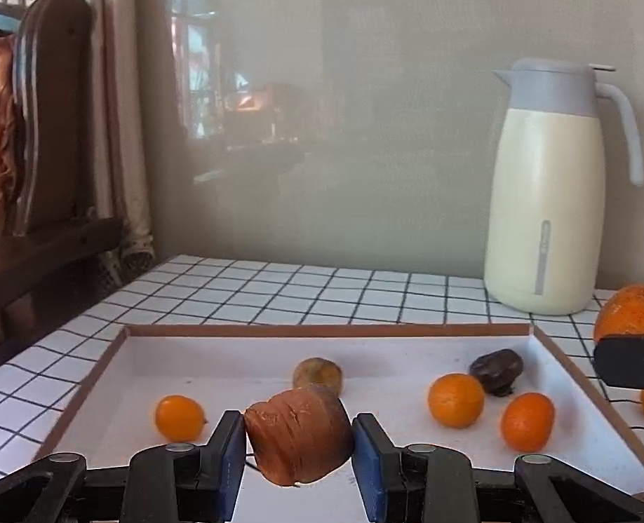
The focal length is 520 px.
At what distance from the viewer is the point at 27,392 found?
14.90 inches

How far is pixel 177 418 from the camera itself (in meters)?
0.318

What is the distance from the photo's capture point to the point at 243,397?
0.383 m

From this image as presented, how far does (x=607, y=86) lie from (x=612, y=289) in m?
0.292

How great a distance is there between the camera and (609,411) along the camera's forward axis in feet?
0.946

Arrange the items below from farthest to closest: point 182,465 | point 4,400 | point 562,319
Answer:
1. point 562,319
2. point 4,400
3. point 182,465

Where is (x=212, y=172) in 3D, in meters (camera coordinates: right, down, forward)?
(-0.160, -0.132, 0.752)

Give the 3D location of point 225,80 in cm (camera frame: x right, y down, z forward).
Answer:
(-13.5, -25.9, 71.0)

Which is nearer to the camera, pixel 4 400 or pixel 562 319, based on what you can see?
pixel 4 400

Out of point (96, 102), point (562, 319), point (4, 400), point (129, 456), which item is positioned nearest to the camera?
point (129, 456)

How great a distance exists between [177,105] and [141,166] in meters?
0.106

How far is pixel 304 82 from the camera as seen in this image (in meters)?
0.686

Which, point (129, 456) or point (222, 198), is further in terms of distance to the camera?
point (222, 198)

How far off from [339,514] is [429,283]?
1.340 feet

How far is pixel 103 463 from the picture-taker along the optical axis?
0.299 m

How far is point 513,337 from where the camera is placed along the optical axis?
408mm

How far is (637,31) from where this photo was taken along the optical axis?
551 millimetres

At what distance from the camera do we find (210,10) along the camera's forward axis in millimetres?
686

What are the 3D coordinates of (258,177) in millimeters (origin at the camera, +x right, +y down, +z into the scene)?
(-89, -120, 737)

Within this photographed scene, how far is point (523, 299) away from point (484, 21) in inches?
14.01

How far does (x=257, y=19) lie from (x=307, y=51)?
0.087 m

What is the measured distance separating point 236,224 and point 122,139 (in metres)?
0.213

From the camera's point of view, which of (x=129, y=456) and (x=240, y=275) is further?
(x=240, y=275)
